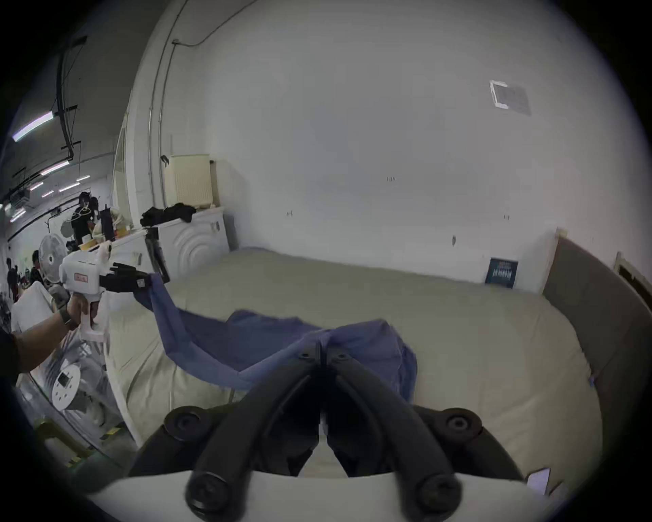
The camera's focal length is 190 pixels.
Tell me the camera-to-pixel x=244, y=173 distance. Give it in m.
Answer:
1.28 m
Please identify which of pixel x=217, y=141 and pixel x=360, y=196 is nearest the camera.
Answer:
Pixel x=360, y=196
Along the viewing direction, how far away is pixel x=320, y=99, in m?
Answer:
0.85 m
